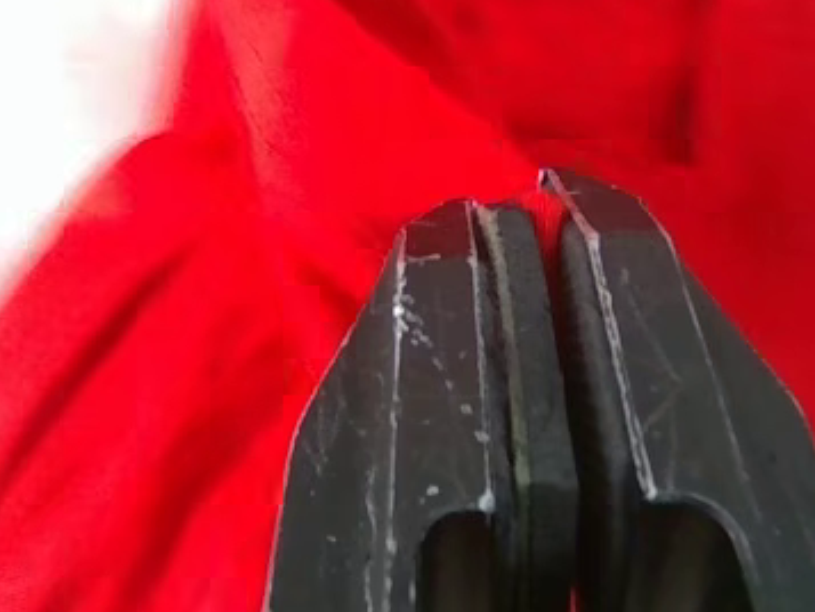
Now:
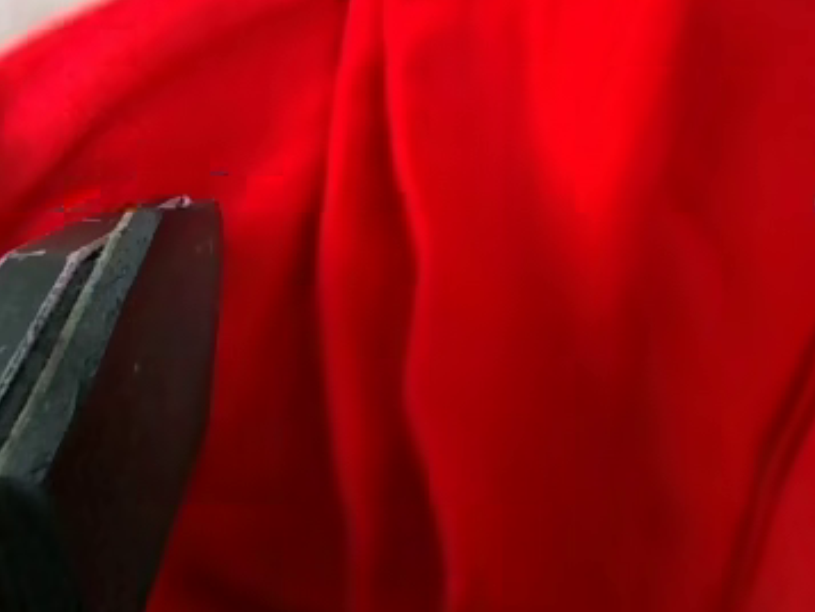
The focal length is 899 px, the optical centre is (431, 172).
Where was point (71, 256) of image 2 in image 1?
on the gripper
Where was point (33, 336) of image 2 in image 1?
on the gripper
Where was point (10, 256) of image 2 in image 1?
on the gripper
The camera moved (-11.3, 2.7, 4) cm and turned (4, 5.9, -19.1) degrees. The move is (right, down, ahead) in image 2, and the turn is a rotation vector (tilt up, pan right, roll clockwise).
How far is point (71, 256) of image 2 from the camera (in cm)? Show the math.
Match in image 1: it moves with the camera, so can't triangulate
Estimated depth ≈ 7.3 cm
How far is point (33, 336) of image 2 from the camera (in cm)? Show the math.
Match in image 1: it moves with the camera, so can't triangulate
Estimated depth ≈ 6.5 cm
